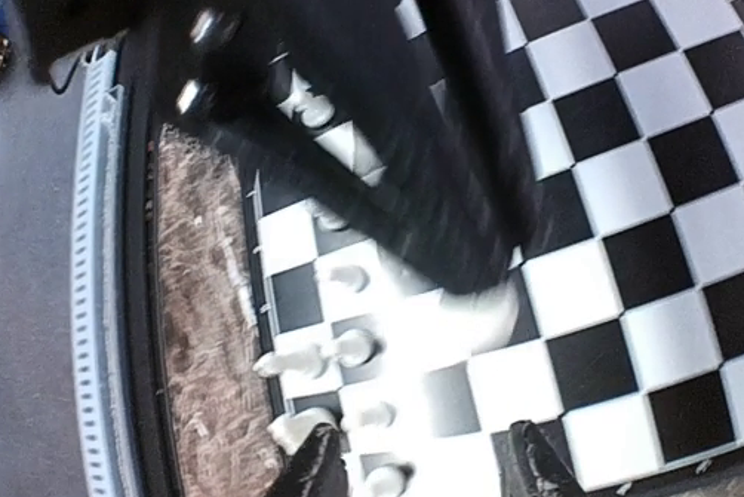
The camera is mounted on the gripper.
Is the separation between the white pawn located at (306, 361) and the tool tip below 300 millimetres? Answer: yes
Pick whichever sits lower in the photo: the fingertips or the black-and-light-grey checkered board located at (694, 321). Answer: the fingertips
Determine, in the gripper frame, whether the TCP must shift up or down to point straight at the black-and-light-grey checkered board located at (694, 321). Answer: down
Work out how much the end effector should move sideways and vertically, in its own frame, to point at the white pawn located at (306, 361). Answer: left by 54 millimetres, down by 78 millimetres
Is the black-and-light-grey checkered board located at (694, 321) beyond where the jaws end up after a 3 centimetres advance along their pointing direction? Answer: yes
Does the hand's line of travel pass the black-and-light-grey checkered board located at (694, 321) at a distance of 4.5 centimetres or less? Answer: no
